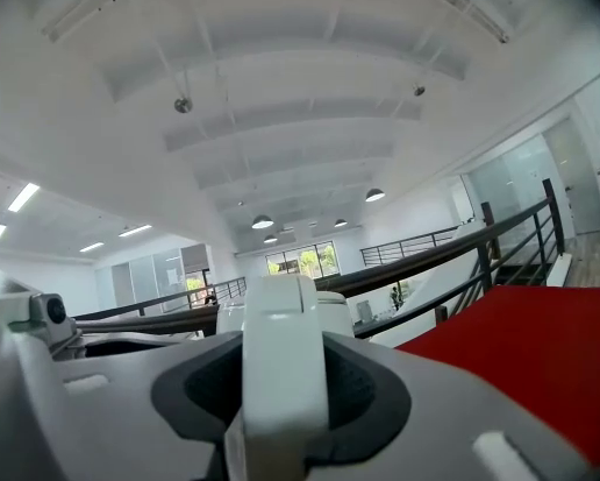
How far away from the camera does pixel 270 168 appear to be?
4.237 metres

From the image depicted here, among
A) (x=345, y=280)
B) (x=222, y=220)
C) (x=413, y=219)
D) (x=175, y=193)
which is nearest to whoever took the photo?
(x=345, y=280)

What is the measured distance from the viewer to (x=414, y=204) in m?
4.634

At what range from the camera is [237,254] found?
717.0cm

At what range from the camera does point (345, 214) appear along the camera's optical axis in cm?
778.4

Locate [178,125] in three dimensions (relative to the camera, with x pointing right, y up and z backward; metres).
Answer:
(-1.977, 1.952, -2.236)

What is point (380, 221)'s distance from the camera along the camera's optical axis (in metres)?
6.398

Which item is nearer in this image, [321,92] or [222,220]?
[321,92]

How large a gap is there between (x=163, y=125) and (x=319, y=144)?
3.264 meters

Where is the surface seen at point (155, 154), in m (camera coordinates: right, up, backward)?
(-2.386, 1.476, -2.223)

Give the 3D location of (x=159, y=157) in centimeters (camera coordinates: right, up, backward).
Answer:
(-239.7, 146.8, -235.6)

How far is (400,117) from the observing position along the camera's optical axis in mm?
3201

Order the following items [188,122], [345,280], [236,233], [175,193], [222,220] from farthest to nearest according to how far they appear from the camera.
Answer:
[236,233] → [222,220] → [175,193] → [188,122] → [345,280]

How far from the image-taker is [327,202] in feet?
23.116

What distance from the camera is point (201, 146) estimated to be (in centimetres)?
291.8

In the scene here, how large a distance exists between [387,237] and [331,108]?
15.818 feet

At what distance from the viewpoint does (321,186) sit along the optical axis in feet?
18.764

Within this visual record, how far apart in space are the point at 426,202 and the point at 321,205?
157.15 inches

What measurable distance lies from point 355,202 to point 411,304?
598.7cm

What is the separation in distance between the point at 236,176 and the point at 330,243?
16.716ft

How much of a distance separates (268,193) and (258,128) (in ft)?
9.250

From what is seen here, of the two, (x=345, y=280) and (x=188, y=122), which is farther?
(x=188, y=122)

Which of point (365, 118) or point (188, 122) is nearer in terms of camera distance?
point (188, 122)
